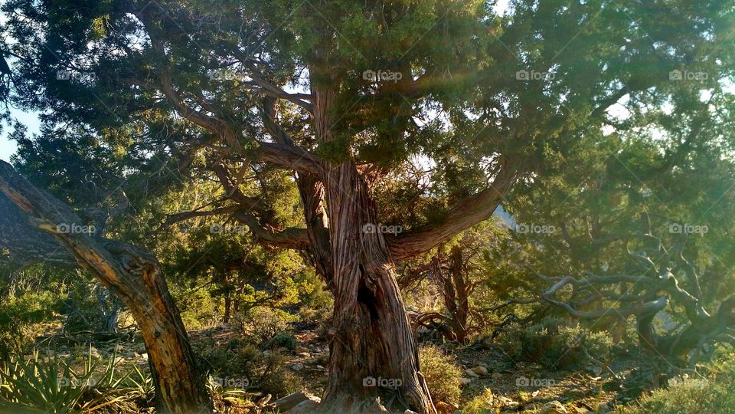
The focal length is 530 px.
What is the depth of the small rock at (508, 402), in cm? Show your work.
Edges: (493, 399), (518, 405)
Physical span ≈ 39.5 cm
Span in pixels = sqrt((518 - 493)^2 + (405 - 399)^2) = 26 px
Depth = focal length * physical span / span in pixels = 530 * 39.5 / 26 = 805.2 cm
